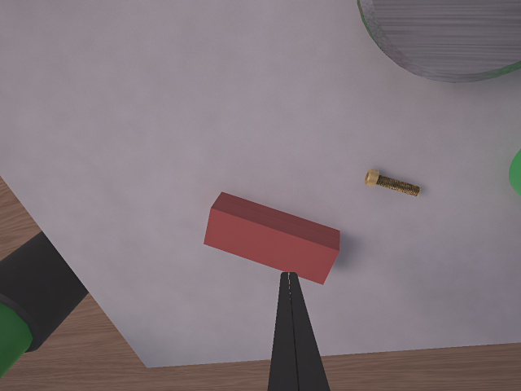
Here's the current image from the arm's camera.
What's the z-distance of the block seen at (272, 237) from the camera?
I'd say 0.201 m.

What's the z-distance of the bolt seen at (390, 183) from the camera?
I'd say 0.184 m.

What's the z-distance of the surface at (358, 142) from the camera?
I'd say 0.184 m.

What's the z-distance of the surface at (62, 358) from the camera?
I'd say 1.675 m.

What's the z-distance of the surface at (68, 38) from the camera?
I'd say 0.191 m.

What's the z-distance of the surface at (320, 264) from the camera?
I'd say 0.202 m.

